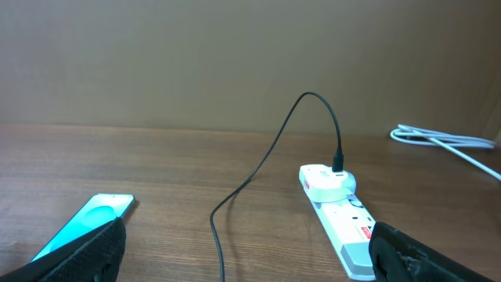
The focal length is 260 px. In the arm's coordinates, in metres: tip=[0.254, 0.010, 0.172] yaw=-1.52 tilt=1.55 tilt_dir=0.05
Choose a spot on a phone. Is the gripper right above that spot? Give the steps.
Phone: at (106, 207)
Where the gripper would land: below the picture
Gap right in the picture ≈ -0.204 m
Gap up in the picture ≈ 0.218 m
Picture right, in the arm's axes = (cos(yaw), sin(yaw)) = (cos(-1.52), sin(-1.52)) = (0.051, -0.999)
Picture up, in the arm's axes = (-sin(yaw), cos(yaw)) = (0.999, 0.051)
Move = gap right × picture right + gap up × picture up = -0.204 × (0.051, -0.999) + 0.218 × (0.999, 0.051) = (0.207, 0.215) m
New position = tip + move = (0.254, 0.010) + (0.207, 0.215) = (0.461, 0.225) m
Length of the move = √(0.207² + 0.215²) = 0.298 m
Lined up (within 0.02 m)? 0.298 ≥ 0.02, so no
